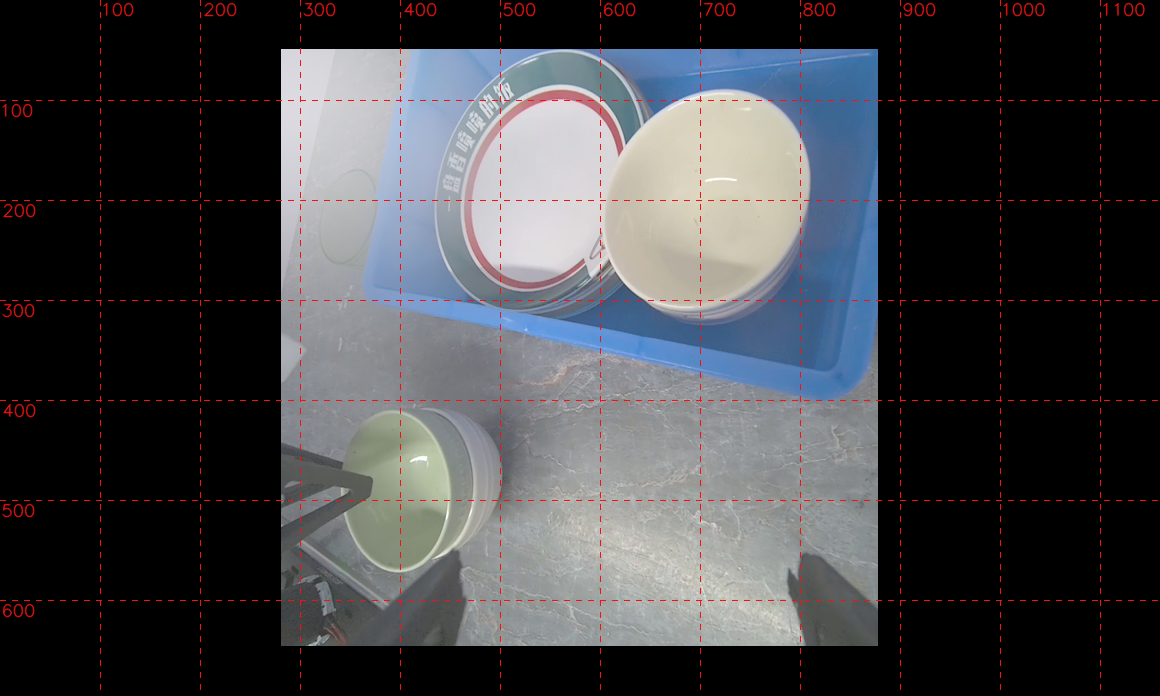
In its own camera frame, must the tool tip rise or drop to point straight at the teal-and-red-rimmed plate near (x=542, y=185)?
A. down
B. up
B
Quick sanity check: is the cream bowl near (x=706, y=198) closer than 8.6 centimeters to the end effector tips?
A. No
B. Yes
A
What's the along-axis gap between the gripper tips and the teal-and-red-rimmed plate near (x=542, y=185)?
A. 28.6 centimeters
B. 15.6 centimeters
A
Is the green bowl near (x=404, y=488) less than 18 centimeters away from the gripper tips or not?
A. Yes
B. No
B
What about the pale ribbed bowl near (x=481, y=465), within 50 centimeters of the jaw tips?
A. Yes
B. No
A
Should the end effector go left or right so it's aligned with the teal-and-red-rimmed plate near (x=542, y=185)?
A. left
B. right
A
